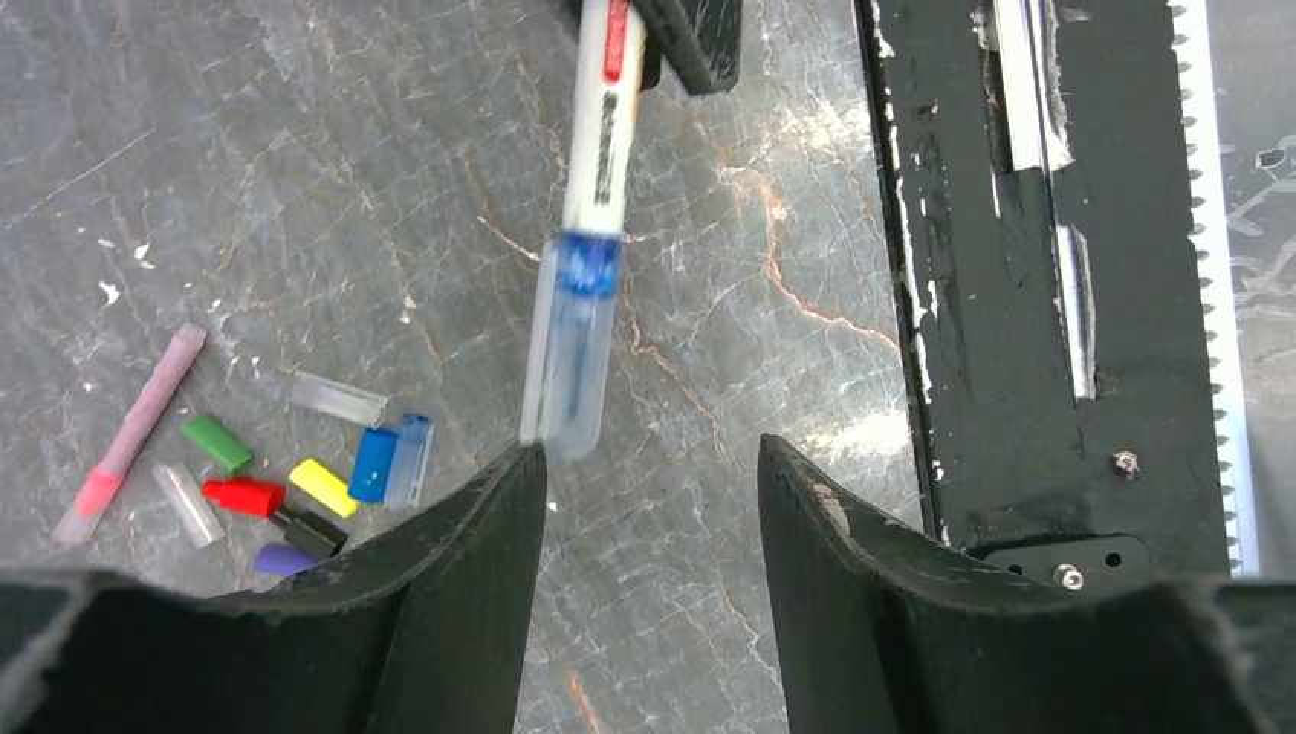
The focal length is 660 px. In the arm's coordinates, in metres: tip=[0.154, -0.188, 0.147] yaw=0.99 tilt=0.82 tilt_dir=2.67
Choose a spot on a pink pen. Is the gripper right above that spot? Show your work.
Pink pen: pixel (74, 531)
Where the gripper would land: (689, 390)
Gap right in the image ≈ -0.288 m
Gap up in the image ≈ -0.066 m
Image right, in the arm's axes = (cos(yaw), sin(yaw)) = (cos(0.99), sin(0.99)) = (0.549, 0.836)
Image up, in the arm's axes = (-sin(yaw), cos(yaw)) = (-0.836, 0.549)
Move = gap right × image right + gap up × image up = -0.288 × (0.549, 0.836) + (-0.066) × (-0.836, 0.549) = (-0.103, -0.277) m
Target = tip + move = (0.154, -0.188) + (-0.103, -0.277) = (0.051, -0.465) m
Length of the move = √((-0.103)² + (-0.277)²) = 0.296 m
Lined up (within 0.02 m)? 0.296 ≥ 0.02, so no
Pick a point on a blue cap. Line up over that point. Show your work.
Blue cap: pixel (375, 451)
Where the gripper would land: (689, 390)
Gap right in the image ≈ -0.136 m
Gap up in the image ≈ -0.026 m
Image right, in the arm's axes = (cos(yaw), sin(yaw)) = (cos(0.99), sin(0.99)) = (0.549, 0.836)
Image up, in the arm's axes = (-sin(yaw), cos(yaw)) = (-0.836, 0.549)
Move = gap right × image right + gap up × image up = -0.136 × (0.549, 0.836) + (-0.026) × (-0.836, 0.549) = (-0.053, -0.128) m
Target = tip + move = (0.154, -0.188) + (-0.053, -0.128) = (0.101, -0.316) m
Length of the move = √((-0.053)² + (-0.128)²) = 0.139 m
Already lined up (within 0.02 m)? 0.139 ≥ 0.02, so no
